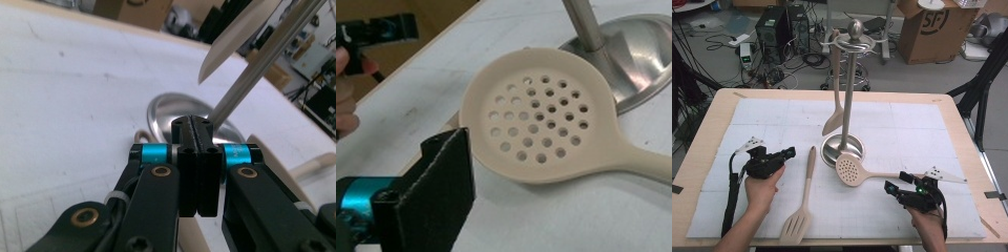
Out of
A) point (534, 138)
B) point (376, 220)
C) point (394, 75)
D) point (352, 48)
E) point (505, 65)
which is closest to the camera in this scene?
point (376, 220)

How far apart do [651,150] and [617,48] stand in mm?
103

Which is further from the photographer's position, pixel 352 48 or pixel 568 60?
pixel 352 48

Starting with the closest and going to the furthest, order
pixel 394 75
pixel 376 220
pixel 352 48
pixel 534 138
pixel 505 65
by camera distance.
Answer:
pixel 376 220 → pixel 534 138 → pixel 505 65 → pixel 352 48 → pixel 394 75

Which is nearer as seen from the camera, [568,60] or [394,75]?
[568,60]

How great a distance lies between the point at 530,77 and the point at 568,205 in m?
0.097

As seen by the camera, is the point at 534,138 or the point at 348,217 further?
the point at 534,138

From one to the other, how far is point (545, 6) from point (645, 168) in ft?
1.130

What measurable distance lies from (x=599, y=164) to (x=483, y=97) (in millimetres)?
93

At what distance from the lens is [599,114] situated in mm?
213

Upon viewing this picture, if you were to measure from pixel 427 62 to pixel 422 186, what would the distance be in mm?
502

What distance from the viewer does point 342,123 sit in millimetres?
351

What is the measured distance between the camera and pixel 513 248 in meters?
0.189

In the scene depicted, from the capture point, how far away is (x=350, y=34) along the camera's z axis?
0.314 metres

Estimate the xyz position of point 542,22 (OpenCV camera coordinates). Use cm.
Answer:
(5.0, -13.1, 42.2)

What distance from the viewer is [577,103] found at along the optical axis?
0.225 m

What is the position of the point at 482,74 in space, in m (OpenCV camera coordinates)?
(-0.014, -0.035, 0.237)

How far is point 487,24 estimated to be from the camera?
0.543 meters

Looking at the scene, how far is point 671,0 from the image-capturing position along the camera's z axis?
291mm

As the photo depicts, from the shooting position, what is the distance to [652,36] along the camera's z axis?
24.7 centimetres

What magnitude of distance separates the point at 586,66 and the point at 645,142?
0.225ft

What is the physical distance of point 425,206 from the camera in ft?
0.248

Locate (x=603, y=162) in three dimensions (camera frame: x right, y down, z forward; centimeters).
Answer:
(5.8, 2.1, 18.7)
